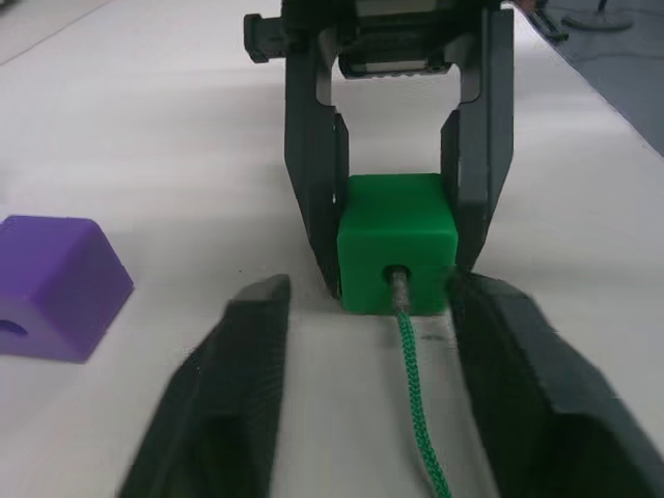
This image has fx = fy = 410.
I'd like the distance from the camera to the spot at pixel (374, 452). (Unit: inches) Round it. Don't use digits.

Four inches.

Tell me how far into the scene the spot at pixel (363, 350) sits, measured from the camera. (Unit: inches) Round it. Don't use digits.

Four inches.

Which sits further from the lens, the spot at pixel (263, 343) or the spot at pixel (422, 241)?

The spot at pixel (422, 241).

Has the spot at pixel (119, 364) got more than 2 inches of space between it and the camera? (yes/no)

Yes.

Measure the straight-line distance from the spot at pixel (363, 350) to the spot at pixel (263, 343). (Unit: inches) Round it. Don't use digits.

Two inches.

Is the spot at pixel (368, 392) in excess of 6 inches from the lens? (yes/no)

No.

